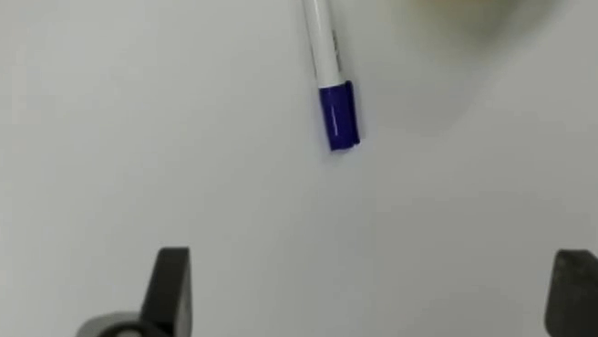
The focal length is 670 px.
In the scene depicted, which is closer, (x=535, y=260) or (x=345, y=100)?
(x=345, y=100)

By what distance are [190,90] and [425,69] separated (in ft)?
0.462

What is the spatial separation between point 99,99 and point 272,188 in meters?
0.117

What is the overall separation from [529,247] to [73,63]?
0.993ft

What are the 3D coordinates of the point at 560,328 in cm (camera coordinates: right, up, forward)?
(6.0, -3.7, 15.9)

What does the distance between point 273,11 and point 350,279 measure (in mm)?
172

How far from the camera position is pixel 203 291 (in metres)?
0.418

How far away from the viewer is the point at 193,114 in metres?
0.399

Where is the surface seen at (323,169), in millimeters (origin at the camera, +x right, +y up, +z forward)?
(14, -1, 412)

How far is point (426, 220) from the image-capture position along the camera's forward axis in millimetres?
423

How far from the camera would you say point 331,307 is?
427 mm

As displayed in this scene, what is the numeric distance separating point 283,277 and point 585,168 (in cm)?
19.8

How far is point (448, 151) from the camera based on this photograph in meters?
0.417

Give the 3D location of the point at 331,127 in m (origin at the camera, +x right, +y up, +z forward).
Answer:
(0.019, 0.024, 0.400)

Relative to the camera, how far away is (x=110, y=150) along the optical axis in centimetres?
39.8

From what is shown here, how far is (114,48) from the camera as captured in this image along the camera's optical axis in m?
0.388

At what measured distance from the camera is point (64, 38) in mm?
385

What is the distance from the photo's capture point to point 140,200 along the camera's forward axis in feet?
1.327

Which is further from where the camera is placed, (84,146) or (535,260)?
(535,260)

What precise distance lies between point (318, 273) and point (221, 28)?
0.162m
